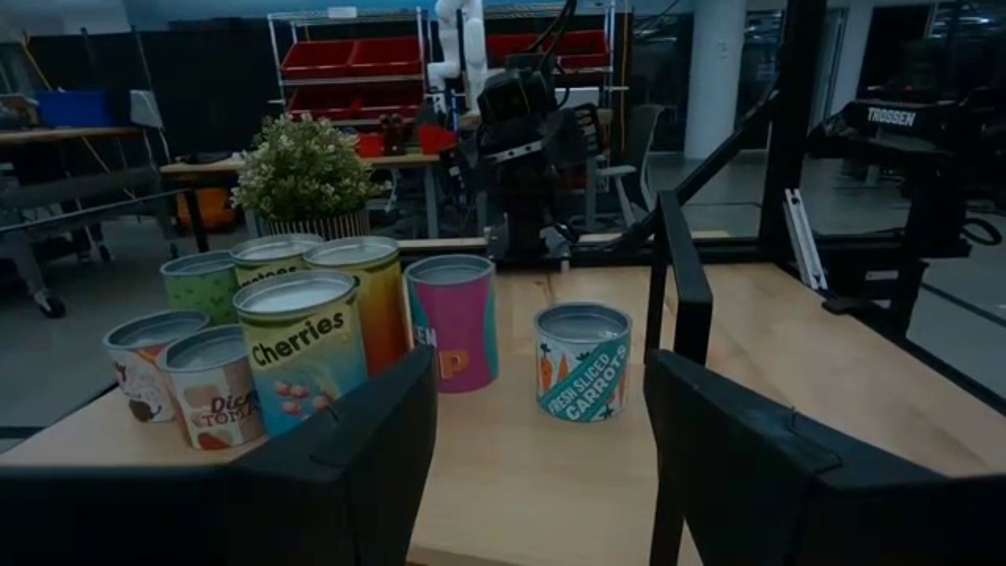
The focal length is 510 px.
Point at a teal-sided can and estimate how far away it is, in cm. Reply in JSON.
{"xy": [585, 330], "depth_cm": 34.3}
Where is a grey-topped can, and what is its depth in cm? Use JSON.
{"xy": [137, 338], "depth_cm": 35.1}
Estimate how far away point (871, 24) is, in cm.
495.4
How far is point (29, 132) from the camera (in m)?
3.158
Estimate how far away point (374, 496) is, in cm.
6.6
